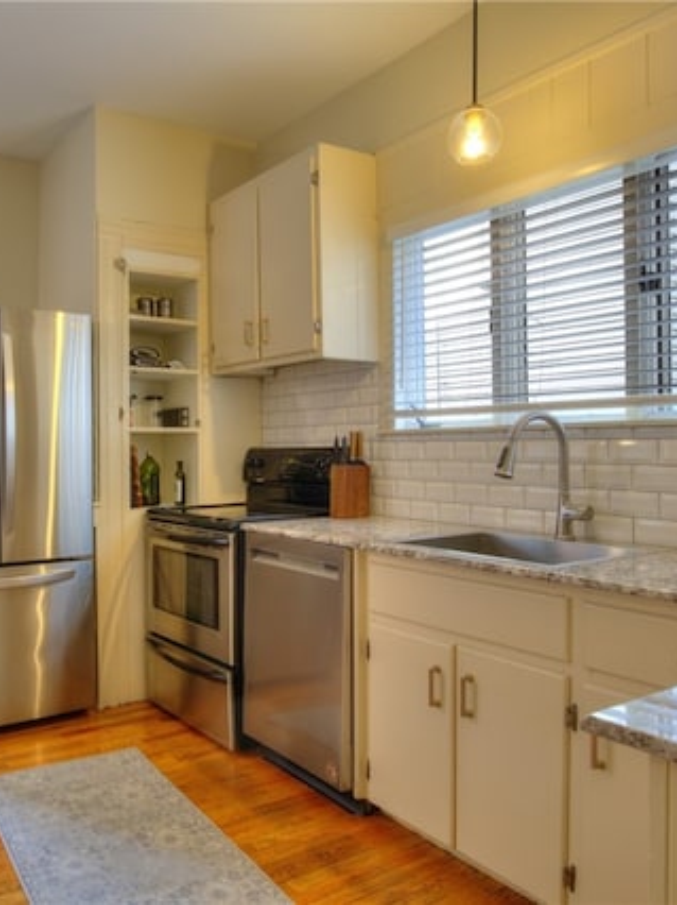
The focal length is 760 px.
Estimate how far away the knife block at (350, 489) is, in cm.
303.9
